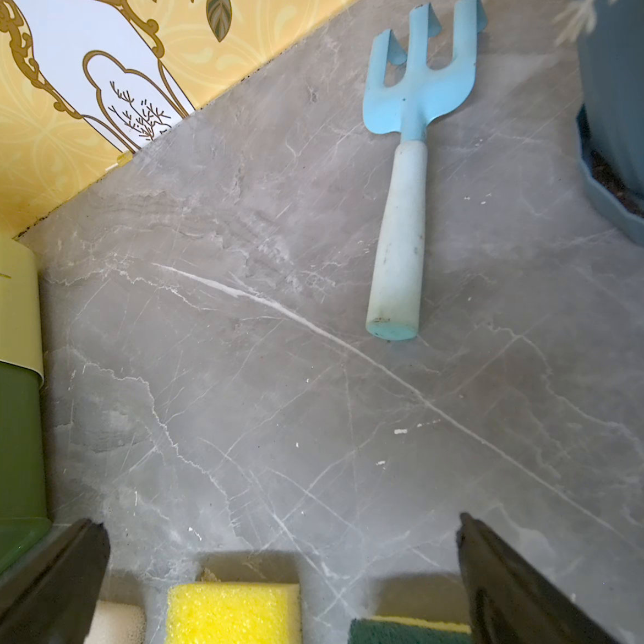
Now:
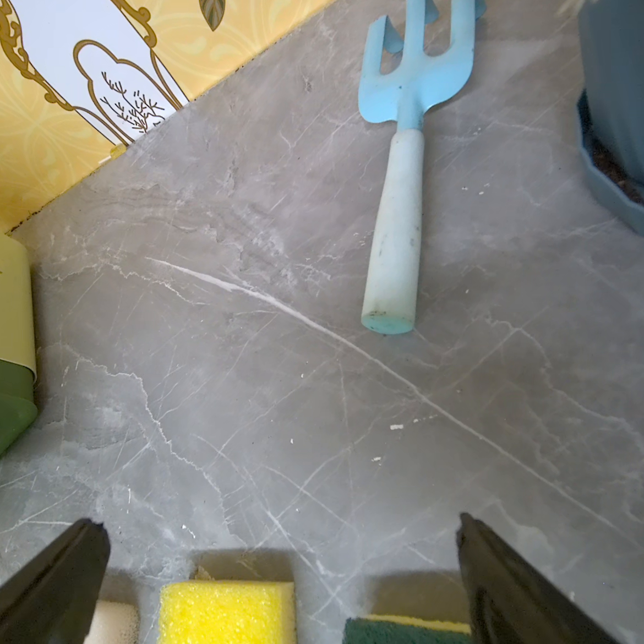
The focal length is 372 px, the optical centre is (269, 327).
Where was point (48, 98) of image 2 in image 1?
[57, 106]
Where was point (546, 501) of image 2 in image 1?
[548, 504]
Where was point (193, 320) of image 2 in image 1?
[199, 325]
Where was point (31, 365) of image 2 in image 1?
[39, 369]
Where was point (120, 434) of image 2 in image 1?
[127, 437]
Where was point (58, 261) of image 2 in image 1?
[65, 266]
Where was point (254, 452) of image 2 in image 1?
[259, 455]
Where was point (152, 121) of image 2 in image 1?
[158, 129]
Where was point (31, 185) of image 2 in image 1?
[38, 192]
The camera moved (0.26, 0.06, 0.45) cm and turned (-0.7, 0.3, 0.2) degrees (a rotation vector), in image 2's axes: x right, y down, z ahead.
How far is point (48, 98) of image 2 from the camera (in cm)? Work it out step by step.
Match in image 1: (57, 106)
Lens distortion: small, but non-square pixels can throw off triangulation
Depth by eye ≈ 43.4 cm
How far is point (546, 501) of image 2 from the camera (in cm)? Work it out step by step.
Match in image 1: (548, 504)
Lens distortion: small, but non-square pixels can throw off triangulation
Depth by eye ≈ 14.4 cm
